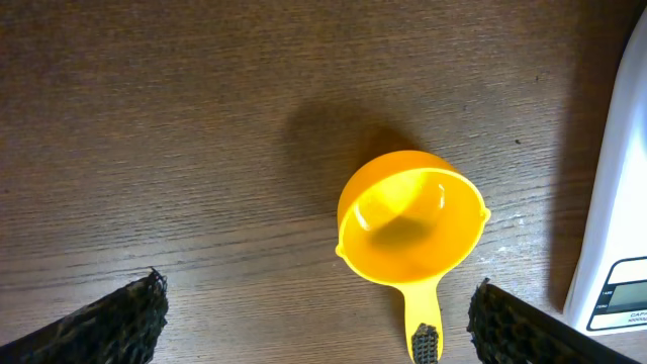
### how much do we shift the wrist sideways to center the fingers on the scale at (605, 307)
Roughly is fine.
6 inches to the right

